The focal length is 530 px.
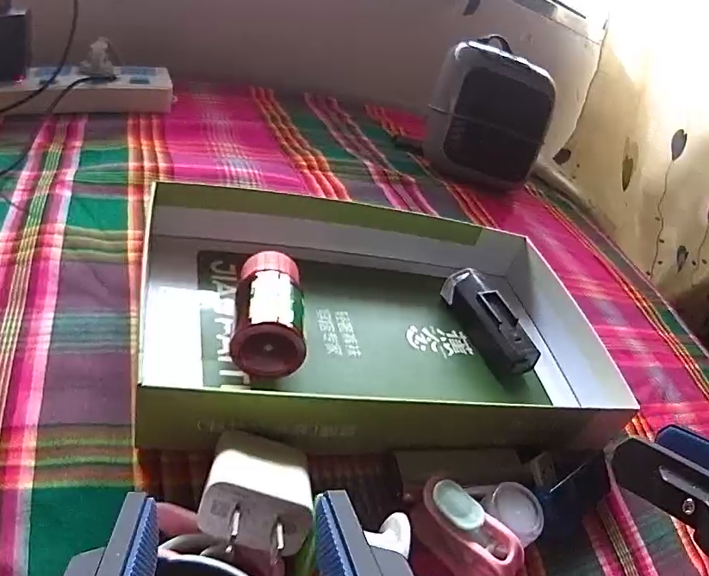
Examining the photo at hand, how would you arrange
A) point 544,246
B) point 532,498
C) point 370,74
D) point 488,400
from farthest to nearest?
point 370,74
point 544,246
point 488,400
point 532,498

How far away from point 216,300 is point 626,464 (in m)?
0.196

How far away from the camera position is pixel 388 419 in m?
0.193

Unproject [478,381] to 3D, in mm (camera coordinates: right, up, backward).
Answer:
(66, -46, -269)

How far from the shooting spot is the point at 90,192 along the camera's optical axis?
298 millimetres

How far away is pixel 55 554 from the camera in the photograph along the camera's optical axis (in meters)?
0.132

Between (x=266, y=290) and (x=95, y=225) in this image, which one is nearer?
(x=266, y=290)

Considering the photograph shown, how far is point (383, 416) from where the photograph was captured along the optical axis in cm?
19.0

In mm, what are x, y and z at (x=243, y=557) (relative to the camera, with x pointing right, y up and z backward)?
(-30, -79, -139)

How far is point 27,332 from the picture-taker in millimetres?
200

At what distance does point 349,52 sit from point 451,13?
0.147 m

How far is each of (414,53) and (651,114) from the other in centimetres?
33.5

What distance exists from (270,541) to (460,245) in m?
0.242

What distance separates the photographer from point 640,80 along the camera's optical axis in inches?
24.95

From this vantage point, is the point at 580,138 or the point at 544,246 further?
the point at 580,138

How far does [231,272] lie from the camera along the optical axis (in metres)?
0.273

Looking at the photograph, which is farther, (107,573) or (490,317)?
(490,317)

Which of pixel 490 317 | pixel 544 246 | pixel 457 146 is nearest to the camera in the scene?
pixel 490 317

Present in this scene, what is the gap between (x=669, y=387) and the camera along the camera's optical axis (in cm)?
34.6

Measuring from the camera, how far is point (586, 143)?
69.7 centimetres

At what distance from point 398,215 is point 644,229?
49.8cm

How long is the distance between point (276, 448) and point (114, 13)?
0.538 m

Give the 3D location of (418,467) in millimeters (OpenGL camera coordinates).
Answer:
(27, -69, -199)
